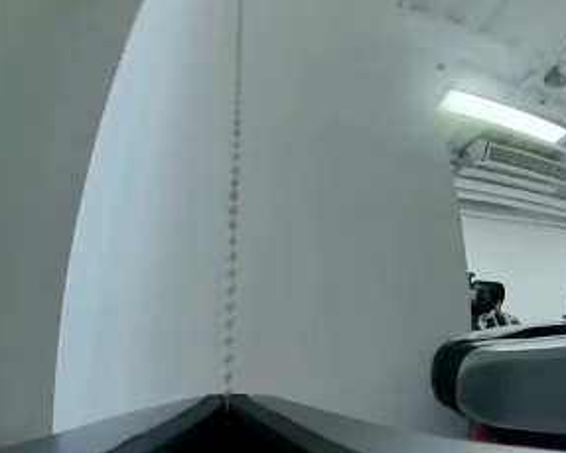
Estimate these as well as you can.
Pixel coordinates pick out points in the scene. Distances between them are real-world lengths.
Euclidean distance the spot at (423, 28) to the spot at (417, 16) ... 0.07 m
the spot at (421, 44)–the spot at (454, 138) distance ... 1.22 m
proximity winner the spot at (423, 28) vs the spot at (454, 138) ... the spot at (423, 28)
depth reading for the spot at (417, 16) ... 1.44 m
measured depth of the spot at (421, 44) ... 1.52 m
